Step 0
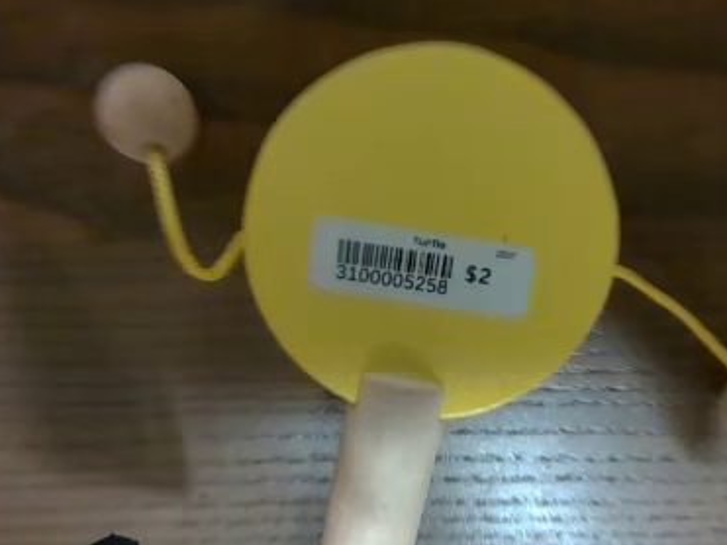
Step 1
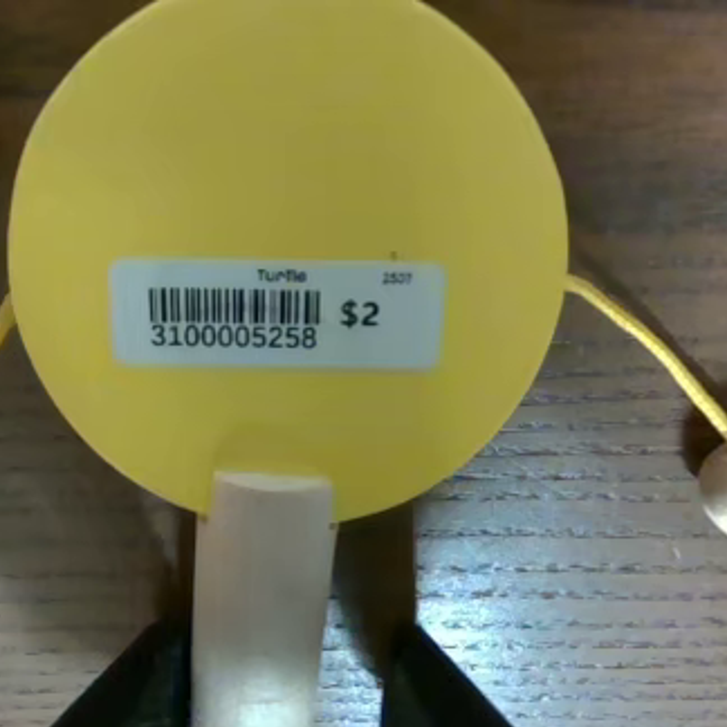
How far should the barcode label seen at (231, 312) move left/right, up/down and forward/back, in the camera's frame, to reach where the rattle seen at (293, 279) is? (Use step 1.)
Right 0.005 m, then up 0.003 m, then back 0.001 m
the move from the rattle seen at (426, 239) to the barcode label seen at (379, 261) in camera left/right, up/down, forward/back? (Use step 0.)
Left 0.006 m, then down 0.003 m, then forward 0.001 m
